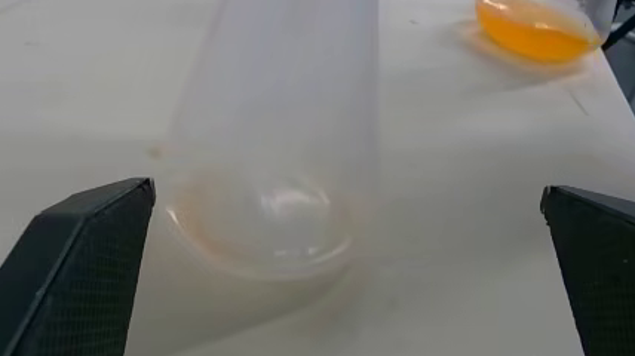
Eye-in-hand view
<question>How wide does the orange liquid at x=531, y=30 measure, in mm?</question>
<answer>36 mm</answer>
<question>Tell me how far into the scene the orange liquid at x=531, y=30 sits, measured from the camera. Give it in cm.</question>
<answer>41.7 cm</answer>
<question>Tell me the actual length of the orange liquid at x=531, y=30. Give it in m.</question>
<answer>0.087 m</answer>
